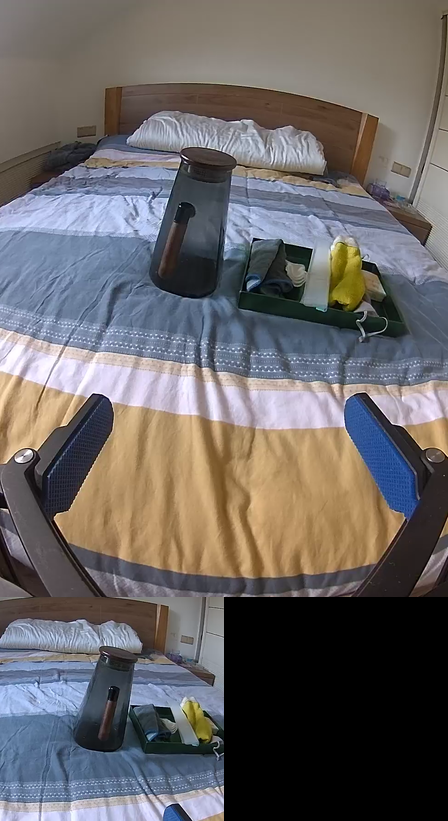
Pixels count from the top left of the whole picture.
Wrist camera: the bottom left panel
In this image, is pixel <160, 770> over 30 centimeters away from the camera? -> Yep.
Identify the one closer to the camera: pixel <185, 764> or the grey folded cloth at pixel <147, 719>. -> pixel <185, 764>
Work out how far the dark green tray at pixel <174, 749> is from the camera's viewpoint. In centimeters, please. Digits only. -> 51
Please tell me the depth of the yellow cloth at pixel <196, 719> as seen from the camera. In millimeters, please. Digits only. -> 607
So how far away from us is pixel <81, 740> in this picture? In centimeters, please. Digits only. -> 50
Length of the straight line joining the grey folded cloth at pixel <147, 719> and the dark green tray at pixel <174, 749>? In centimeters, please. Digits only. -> 11
